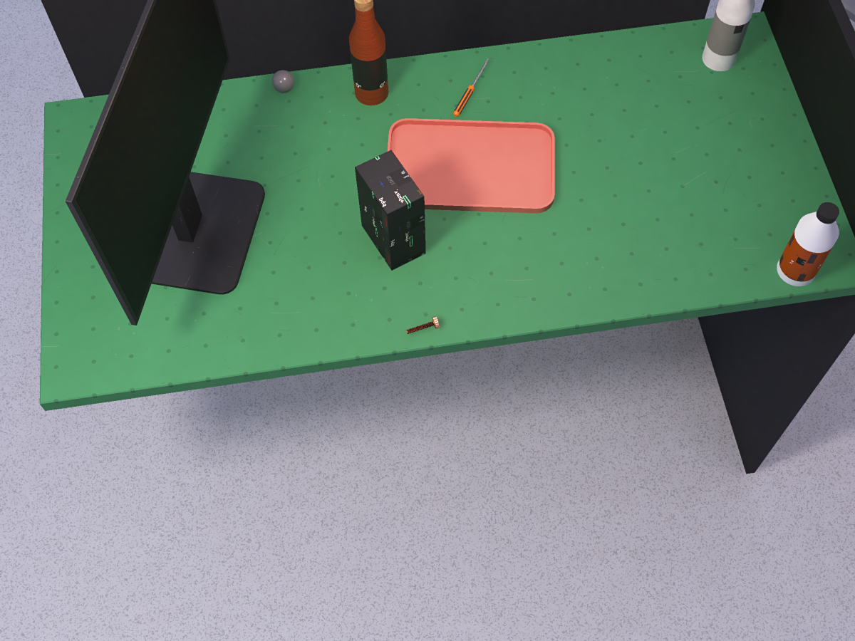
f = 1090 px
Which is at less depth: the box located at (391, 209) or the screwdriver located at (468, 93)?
box

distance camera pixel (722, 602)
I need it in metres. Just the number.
2.34

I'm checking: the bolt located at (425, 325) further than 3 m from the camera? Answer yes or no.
No.

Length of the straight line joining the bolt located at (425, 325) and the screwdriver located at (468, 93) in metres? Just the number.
0.47

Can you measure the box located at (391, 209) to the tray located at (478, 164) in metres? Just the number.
0.29

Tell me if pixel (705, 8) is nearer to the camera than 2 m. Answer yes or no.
No.

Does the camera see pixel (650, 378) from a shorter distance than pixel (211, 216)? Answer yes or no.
No.

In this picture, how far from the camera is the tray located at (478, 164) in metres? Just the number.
1.86

